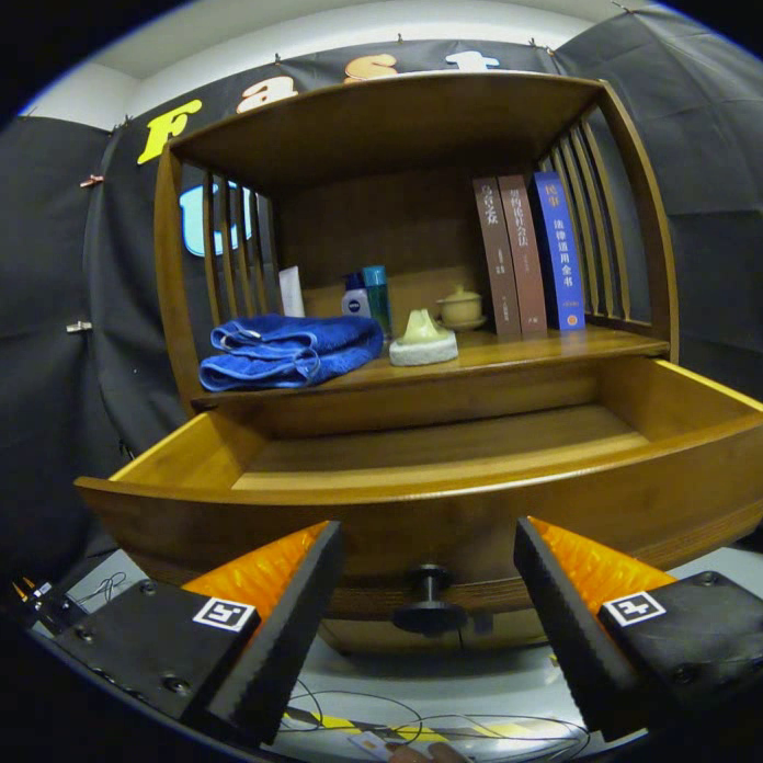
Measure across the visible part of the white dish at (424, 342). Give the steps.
True size ≈ 6.5 cm
Edges: (393, 341), (453, 332)
Apparent size = √((453 − 393)² + (341 − 332)²) = 61 px
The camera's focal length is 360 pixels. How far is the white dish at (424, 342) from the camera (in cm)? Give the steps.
Distance from the camera = focal length × true size / apparent size = 360 × 6.5 / 61 = 38.4 cm
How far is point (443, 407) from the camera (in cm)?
46.2
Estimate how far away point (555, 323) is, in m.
0.486
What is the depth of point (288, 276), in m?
0.550
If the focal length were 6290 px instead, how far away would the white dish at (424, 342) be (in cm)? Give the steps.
Distance from the camera = focal length × true size / apparent size = 6290 × 6.5 / 61 = 670.2 cm
